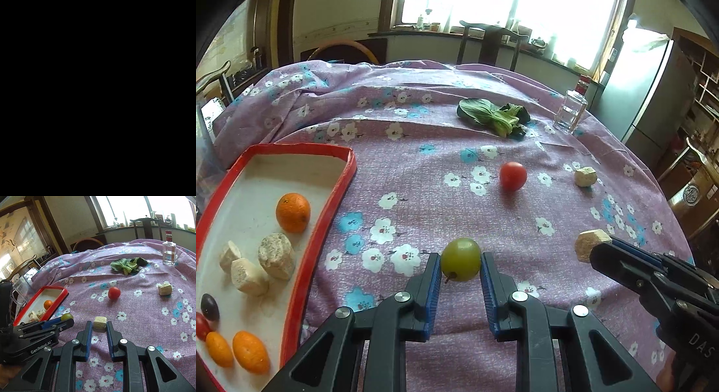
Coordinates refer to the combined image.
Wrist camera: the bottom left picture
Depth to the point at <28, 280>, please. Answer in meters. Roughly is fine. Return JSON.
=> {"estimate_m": 0.67}
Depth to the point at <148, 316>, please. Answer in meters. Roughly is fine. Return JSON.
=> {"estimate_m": 0.17}
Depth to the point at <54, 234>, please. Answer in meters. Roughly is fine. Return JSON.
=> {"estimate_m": 1.39}
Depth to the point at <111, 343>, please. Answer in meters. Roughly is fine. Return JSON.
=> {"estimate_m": 0.08}
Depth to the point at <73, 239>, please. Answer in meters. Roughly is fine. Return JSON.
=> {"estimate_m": 1.61}
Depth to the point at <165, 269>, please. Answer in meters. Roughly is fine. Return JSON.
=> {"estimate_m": 0.26}
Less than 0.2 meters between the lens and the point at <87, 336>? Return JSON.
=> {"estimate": true}
